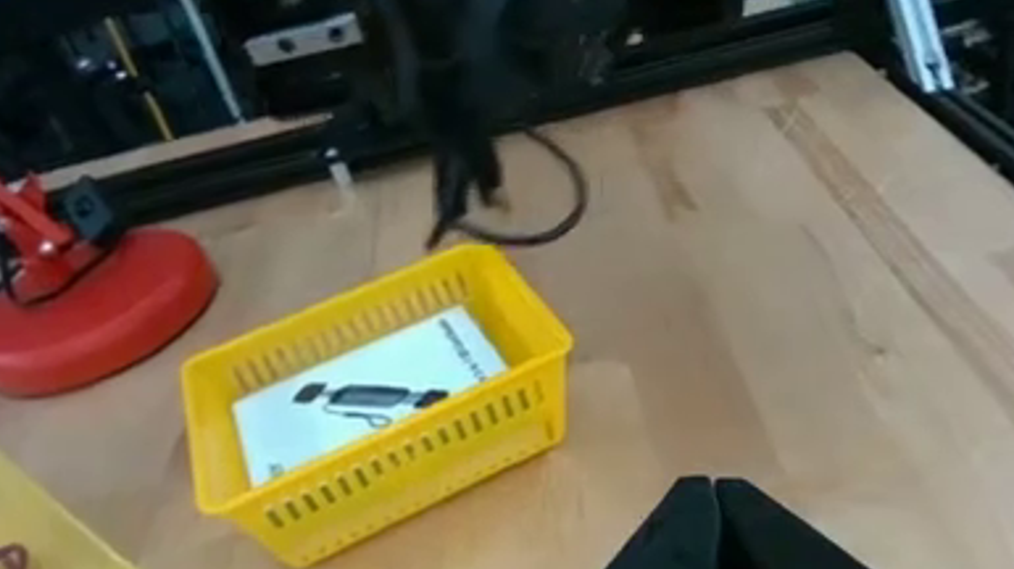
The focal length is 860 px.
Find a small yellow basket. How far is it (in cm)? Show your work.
Position in the image: (404, 467)
Endpoints: (195, 485), (565, 326)
Size in the image = √((565 − 195)² + (485 − 326)²) = 403 px
Actual size ≈ 15.4 cm
Depth = focal length × actual size ÷ size in the image = 860 × 15.4 ÷ 403 = 32.9 cm
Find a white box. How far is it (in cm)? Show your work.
Position in the image: (404, 372)
Endpoints: (243, 445), (483, 335)
Size in the image = √((483 − 243)² + (445 − 335)²) = 264 px
Actual size ≈ 11.4 cm
Depth = focal length × actual size ÷ size in the image = 860 × 11.4 ÷ 264 = 37.1 cm
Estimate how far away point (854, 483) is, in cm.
33.4
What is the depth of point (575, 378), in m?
0.415
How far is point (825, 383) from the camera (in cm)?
38.1
